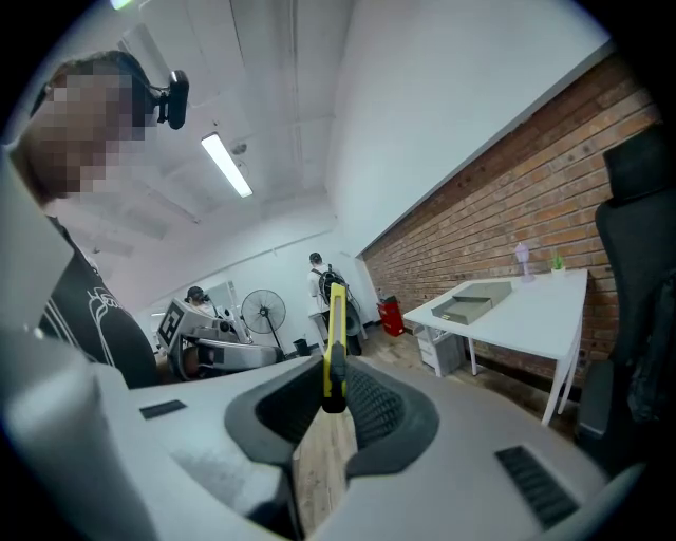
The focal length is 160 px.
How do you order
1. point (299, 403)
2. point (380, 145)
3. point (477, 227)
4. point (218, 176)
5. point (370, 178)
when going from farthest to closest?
1. point (218, 176)
2. point (370, 178)
3. point (380, 145)
4. point (477, 227)
5. point (299, 403)

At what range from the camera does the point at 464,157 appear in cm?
58.4

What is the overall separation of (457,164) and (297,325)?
9.732ft

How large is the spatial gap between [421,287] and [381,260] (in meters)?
0.82

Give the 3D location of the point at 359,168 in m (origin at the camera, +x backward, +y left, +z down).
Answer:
(-1.612, -0.232, -1.152)

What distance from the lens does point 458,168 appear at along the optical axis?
0.67 meters

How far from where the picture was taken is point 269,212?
2.86 metres

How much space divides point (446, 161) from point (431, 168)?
123 millimetres

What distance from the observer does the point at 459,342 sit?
42.30 inches

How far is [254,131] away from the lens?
1.37m

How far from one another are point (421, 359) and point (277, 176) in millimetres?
3291

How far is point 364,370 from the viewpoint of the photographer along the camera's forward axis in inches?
3.24

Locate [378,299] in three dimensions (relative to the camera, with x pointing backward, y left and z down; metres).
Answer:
(-2.851, -0.727, 0.534)

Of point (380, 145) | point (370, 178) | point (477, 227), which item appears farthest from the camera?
point (370, 178)

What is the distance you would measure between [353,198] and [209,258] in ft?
9.36

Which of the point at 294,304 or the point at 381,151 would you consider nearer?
the point at 381,151

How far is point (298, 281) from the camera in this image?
2.85m

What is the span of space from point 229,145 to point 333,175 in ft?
5.24

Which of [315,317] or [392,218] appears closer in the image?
[392,218]

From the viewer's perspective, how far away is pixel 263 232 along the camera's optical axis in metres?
2.81

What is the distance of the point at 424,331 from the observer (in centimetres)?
133.4

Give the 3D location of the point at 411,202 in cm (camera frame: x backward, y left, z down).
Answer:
(-111.1, -55.6, -52.5)

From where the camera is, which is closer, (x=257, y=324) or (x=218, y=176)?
(x=218, y=176)
